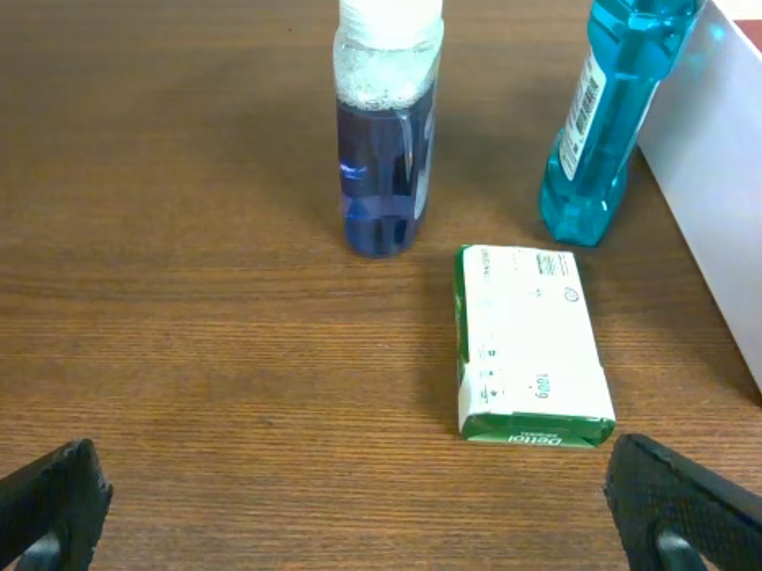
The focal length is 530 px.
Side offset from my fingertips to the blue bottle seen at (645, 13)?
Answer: 10.9 cm to the right
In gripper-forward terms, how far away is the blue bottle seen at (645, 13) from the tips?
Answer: approx. 15.5 cm
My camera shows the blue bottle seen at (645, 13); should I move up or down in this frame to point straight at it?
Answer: up
